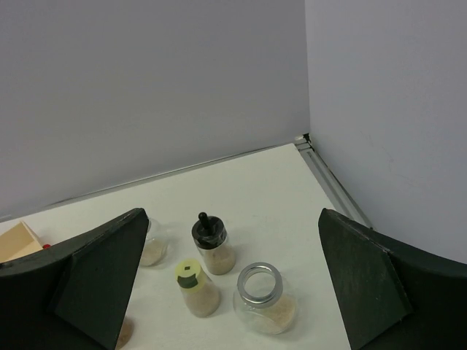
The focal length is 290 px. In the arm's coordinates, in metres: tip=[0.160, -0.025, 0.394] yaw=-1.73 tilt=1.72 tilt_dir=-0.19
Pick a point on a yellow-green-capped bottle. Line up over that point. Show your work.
Yellow-green-capped bottle: at (195, 286)
Going straight down, the gripper lands: below the image
Error right in the image ≈ -0.128 m
Error up in the image ≈ 0.136 m
Image right, in the arm's axes = (cos(yaw), sin(yaw)) = (cos(-1.73), sin(-1.73)) = (-0.159, -0.987)
Image up, in the arm's axes = (-sin(yaw), cos(yaw)) = (0.987, -0.159)
Move = error right · image right + error up · image up = -0.128 · (-0.159, -0.987) + 0.136 · (0.987, -0.159) = (0.155, 0.105) m
Target = tip + move = (0.160, -0.025) + (0.155, 0.105) = (0.315, 0.080) m
Distance to move = √(0.155² + 0.105²) = 0.187 m
Lined up already (within 0.02 m)? 0.187 ≥ 0.02, so no
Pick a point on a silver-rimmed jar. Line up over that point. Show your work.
Silver-rimmed jar: at (263, 299)
Going straight down, the gripper lands: below the image
Error right in the image ≈ -0.018 m
Error up in the image ≈ 0.100 m
Image right, in the arm's axes = (cos(yaw), sin(yaw)) = (cos(-1.73), sin(-1.73)) = (-0.159, -0.987)
Image up, in the arm's axes = (-sin(yaw), cos(yaw)) = (0.987, -0.159)
Move = error right · image right + error up · image up = -0.018 · (-0.159, -0.987) + 0.100 · (0.987, -0.159) = (0.102, 0.002) m
Target = tip + move = (0.160, -0.025) + (0.102, 0.002) = (0.262, -0.023) m
Distance to move = √(0.102² + 0.002²) = 0.102 m
Lined up already (within 0.02 m)? 0.102 ≥ 0.02, so no
